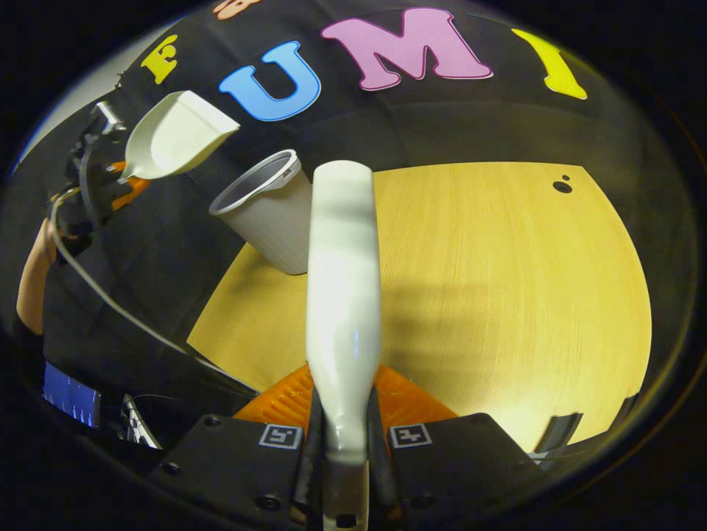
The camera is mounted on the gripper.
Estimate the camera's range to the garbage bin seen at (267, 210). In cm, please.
40.5 cm.
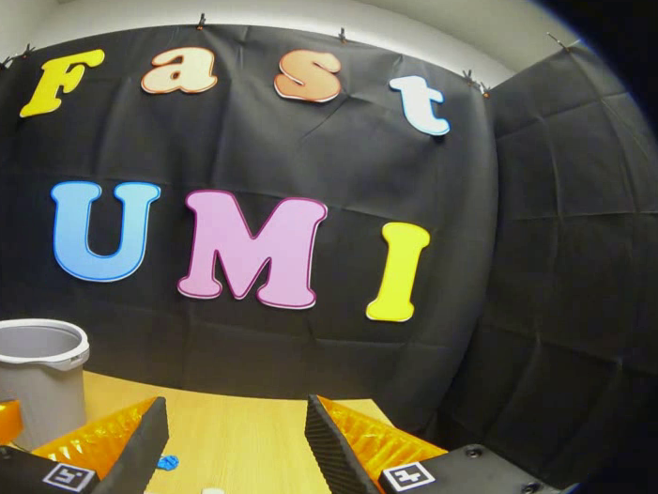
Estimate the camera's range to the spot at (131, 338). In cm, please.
59.8 cm.
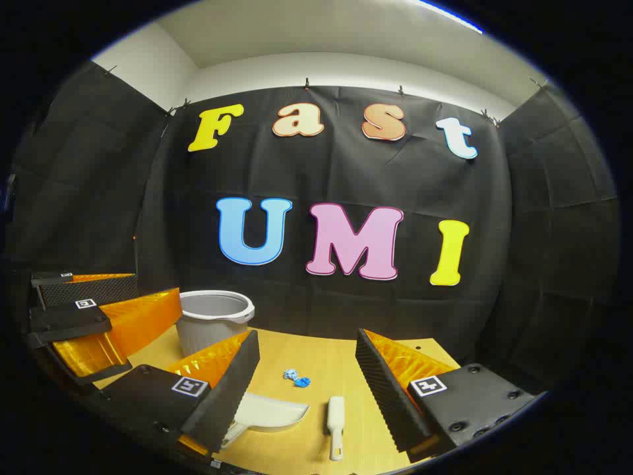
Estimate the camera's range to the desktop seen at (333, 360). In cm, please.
58.7 cm.
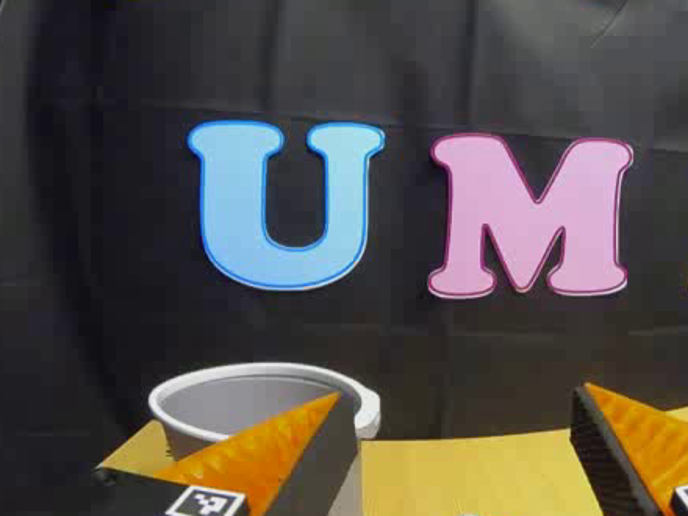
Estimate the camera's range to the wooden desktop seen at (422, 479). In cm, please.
68.0 cm.
